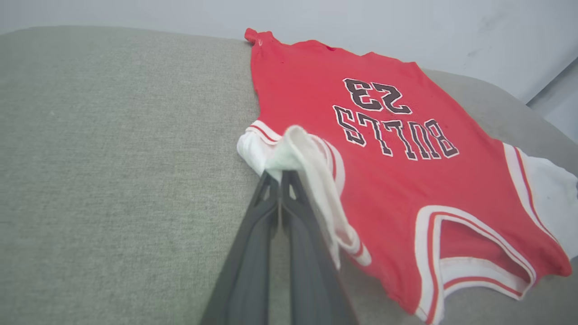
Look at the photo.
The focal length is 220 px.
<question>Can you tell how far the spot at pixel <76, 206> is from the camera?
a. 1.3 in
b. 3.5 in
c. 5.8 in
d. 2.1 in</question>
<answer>c.</answer>
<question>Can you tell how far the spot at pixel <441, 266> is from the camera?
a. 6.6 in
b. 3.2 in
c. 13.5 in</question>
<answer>a.</answer>
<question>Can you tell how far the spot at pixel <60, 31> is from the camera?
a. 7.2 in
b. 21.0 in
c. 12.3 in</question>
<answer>c.</answer>
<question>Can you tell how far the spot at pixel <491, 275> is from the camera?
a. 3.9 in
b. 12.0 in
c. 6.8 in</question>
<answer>c.</answer>
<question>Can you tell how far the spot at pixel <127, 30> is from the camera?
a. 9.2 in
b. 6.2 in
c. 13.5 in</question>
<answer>c.</answer>
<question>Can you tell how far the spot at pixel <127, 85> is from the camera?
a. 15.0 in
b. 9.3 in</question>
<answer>b.</answer>
